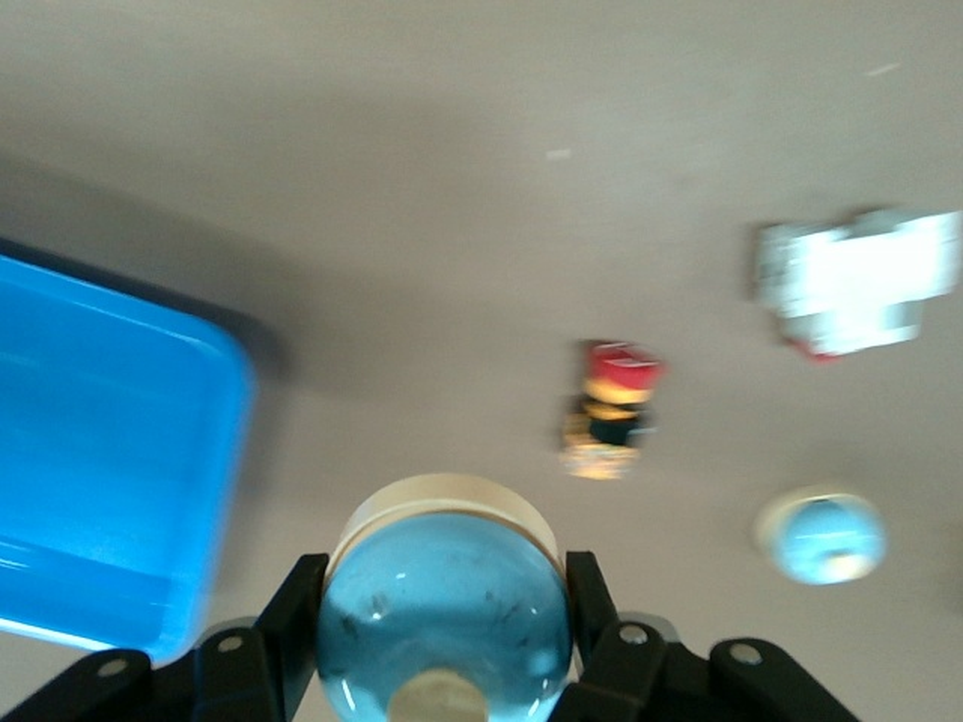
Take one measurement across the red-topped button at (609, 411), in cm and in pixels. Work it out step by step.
Physical size ≈ 8.1 cm
Opposite edges: (594, 476), (626, 343)
Size in the image = √((626 − 594)² + (476 − 343)²) = 137 px
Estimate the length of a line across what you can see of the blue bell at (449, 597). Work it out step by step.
Physical size ≈ 5.4 cm
Opposite edges: (322, 597), (568, 597)
Size in the image = 568 − 322 = 246 px
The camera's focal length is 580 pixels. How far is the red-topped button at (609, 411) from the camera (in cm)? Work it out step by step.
Depth = focal length × physical size ÷ size in the image = 580 × 8.1 ÷ 137 = 34.3 cm
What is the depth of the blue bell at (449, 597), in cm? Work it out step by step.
Depth = focal length × physical size ÷ size in the image = 580 × 5.4 ÷ 246 = 12.7 cm
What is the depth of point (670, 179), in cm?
31.1
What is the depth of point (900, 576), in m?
0.408
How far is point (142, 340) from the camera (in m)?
0.342
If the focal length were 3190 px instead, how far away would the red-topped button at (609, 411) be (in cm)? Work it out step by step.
Depth = focal length × physical size ÷ size in the image = 3190 × 8.1 ÷ 137 = 188.6 cm
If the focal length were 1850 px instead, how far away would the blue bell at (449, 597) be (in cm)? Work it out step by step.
Depth = focal length × physical size ÷ size in the image = 1850 × 5.4 ÷ 246 = 40.6 cm
